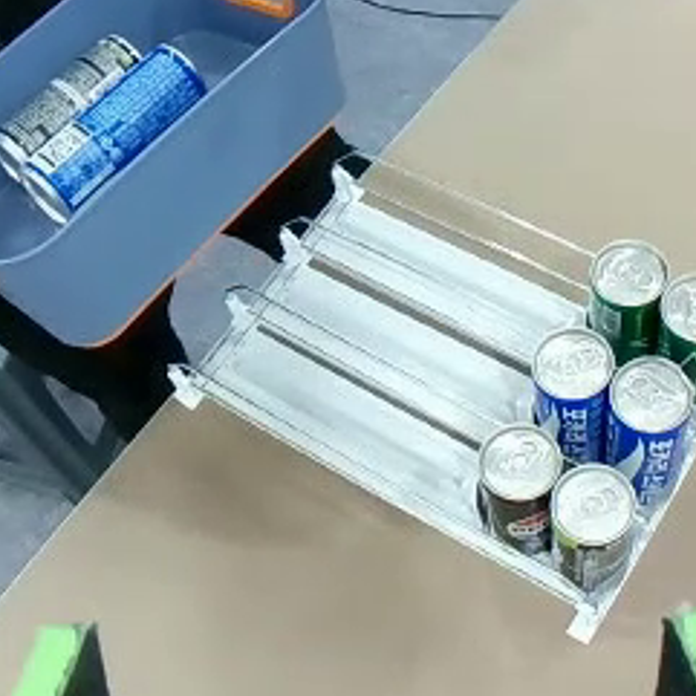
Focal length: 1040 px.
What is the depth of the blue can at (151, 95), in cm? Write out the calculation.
Real span ≈ 7.9 cm
Edge pixels: (103, 139), (189, 62)
Apparent span = √((189 − 103)² + (139 − 62)²) = 115 px
Distance = focal length × real span / apparent span = 1040 × 7.9 / 115 = 71.4 cm
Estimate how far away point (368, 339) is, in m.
0.829
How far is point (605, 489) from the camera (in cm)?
61.0
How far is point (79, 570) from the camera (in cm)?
76.7
